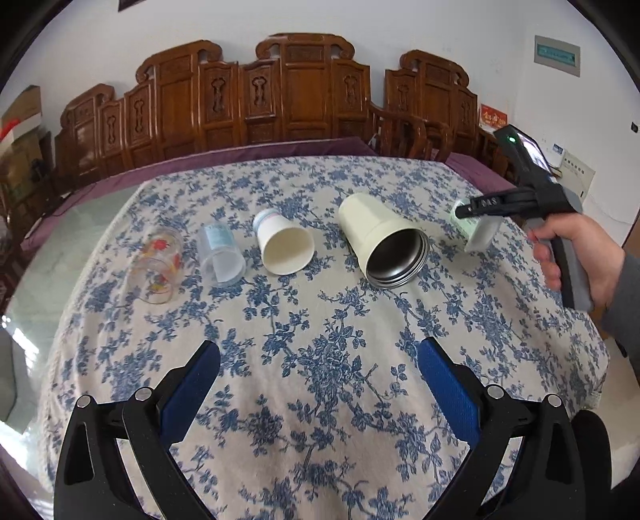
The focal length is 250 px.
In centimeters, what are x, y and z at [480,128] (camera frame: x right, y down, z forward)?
(107.9, -96.2, 117.8)

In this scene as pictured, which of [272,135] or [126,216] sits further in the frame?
[272,135]

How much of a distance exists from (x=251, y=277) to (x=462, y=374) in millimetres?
285

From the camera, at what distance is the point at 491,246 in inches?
15.80

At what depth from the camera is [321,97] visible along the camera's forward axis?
1.066 m

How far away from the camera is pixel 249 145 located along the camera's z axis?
3.732ft

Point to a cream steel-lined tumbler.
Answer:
(382,240)

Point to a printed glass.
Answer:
(158, 264)

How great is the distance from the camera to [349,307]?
11.51 inches

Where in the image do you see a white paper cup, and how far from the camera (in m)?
(284, 248), 0.308 m

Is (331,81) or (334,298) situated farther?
(331,81)

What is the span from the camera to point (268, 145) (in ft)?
3.610

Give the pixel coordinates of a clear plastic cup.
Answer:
[220, 254]

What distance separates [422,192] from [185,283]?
0.534 m

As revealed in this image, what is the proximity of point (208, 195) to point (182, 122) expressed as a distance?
942 mm

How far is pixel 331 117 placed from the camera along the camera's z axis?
113.1cm

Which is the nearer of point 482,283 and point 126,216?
point 482,283

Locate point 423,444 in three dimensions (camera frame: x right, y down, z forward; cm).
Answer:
(9.8, 16.3, 17.6)

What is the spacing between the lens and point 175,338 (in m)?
0.247

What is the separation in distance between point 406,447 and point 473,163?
1466 mm

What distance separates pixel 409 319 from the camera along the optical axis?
28.1 cm

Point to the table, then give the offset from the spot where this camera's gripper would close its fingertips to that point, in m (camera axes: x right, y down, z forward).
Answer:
(320, 400), offset (0.001, 0.087, 0.080)
